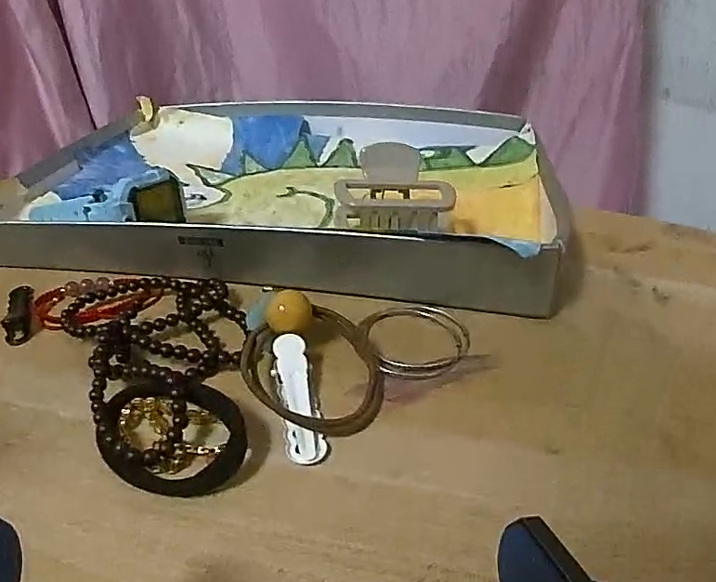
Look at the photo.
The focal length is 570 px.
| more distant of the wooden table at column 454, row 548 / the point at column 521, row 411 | The point at column 521, row 411. |
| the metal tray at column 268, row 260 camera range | 0.264 m. |
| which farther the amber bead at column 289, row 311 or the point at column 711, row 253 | The point at column 711, row 253. |
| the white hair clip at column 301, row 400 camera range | 0.200 m. |
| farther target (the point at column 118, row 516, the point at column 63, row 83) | The point at column 63, row 83. |
